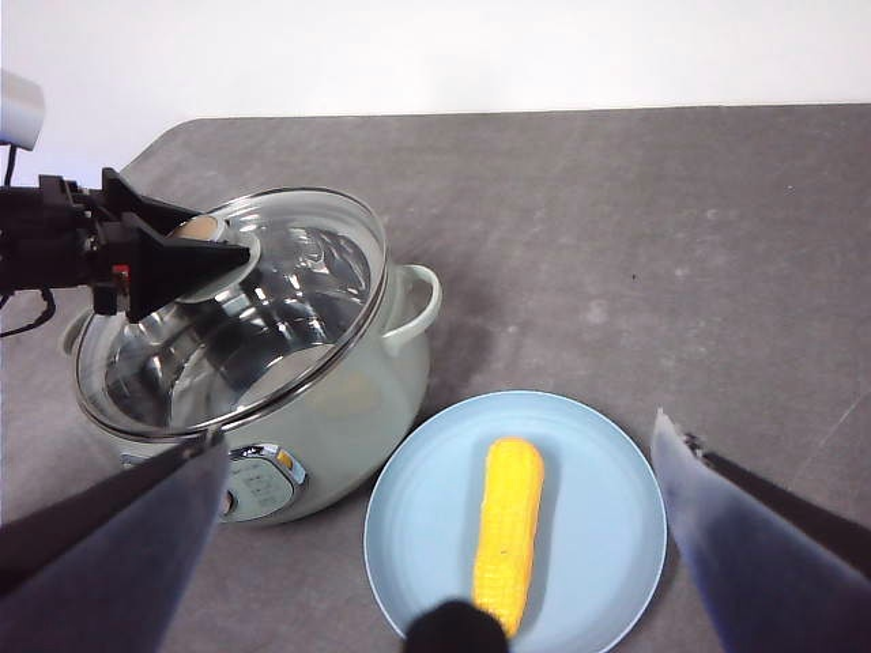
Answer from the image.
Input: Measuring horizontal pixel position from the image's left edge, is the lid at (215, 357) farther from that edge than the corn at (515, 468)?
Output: no
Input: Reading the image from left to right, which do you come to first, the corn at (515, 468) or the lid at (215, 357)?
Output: the lid
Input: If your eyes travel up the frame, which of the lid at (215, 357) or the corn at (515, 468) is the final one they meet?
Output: the lid
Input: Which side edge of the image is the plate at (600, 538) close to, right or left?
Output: right
